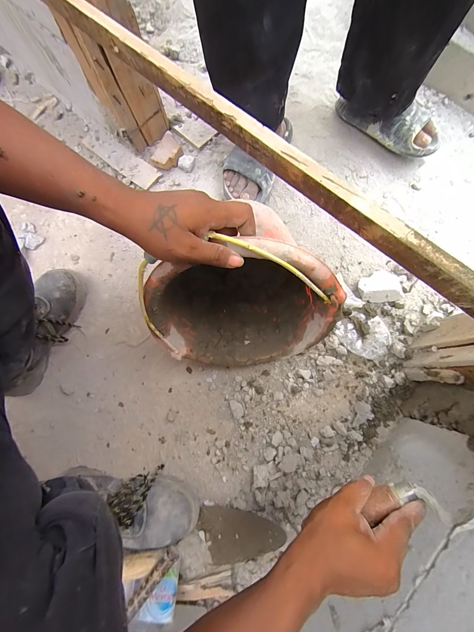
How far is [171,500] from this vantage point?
43.8cm

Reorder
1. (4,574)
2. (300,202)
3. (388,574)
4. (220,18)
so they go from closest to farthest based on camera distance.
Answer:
(4,574) → (388,574) → (220,18) → (300,202)

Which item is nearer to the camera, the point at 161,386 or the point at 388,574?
the point at 388,574

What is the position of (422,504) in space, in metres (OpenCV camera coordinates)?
(0.186, 0.190, 0.258)

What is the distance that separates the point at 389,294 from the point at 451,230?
247 mm

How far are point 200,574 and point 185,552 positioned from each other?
0.043 m

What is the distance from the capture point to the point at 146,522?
1.399ft

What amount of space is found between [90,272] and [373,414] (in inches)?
26.90

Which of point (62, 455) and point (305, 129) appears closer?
point (62, 455)

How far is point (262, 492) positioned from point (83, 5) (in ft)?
2.625

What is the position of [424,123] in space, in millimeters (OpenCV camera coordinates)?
(417, -429, 568)

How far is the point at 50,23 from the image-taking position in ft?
1.465

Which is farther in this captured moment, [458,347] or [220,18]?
[458,347]

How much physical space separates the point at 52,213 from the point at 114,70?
0.343 meters

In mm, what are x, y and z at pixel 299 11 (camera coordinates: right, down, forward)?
(97, -473, 396)

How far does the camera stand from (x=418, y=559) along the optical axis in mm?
291

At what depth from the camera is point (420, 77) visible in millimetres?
471

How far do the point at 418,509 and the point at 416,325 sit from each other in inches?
14.51

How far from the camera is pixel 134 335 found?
0.557 meters

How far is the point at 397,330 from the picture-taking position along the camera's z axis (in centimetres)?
53.8

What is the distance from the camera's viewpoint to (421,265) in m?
0.258

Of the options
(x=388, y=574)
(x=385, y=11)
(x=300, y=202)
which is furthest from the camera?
(x=300, y=202)

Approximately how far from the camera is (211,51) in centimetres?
40.7
